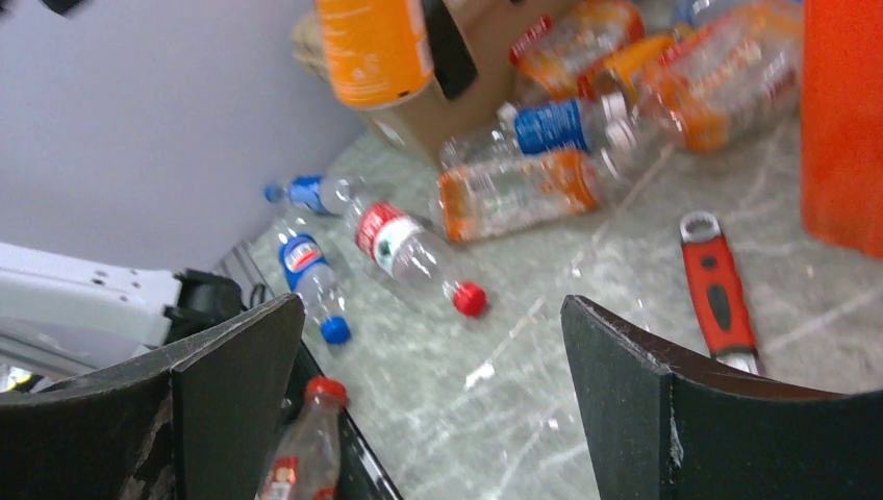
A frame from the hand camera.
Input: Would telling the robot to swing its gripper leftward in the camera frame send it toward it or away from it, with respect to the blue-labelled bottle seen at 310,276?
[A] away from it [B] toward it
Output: B
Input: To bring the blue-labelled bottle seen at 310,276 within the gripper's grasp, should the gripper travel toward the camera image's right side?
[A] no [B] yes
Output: A
